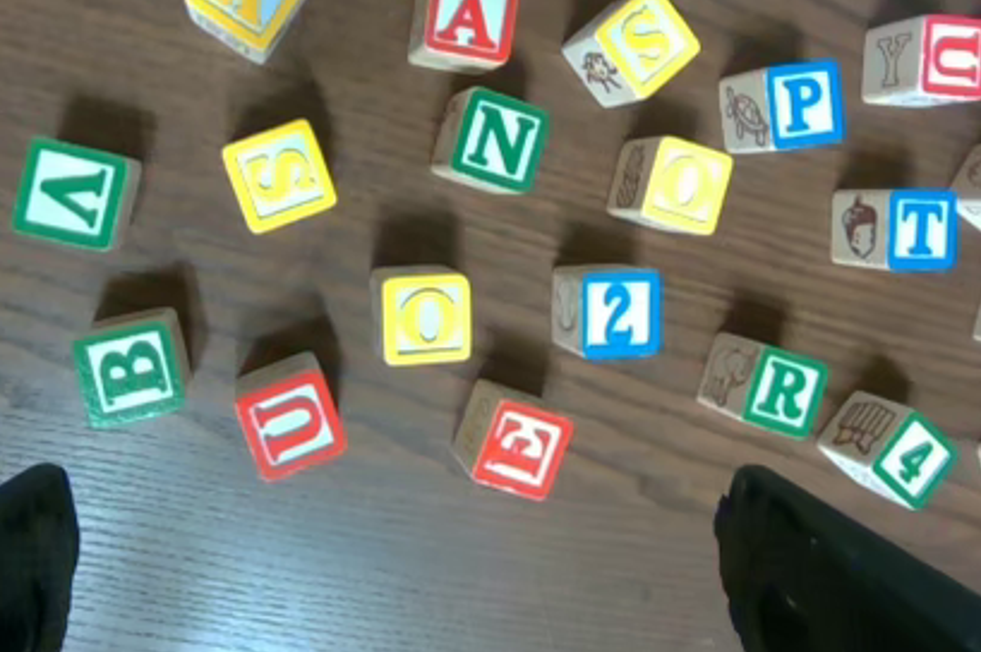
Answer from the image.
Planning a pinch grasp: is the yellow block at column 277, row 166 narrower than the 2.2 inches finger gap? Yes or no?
Yes
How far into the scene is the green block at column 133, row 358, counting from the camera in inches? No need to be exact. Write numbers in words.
Ten inches
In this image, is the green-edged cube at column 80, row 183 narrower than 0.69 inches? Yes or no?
No
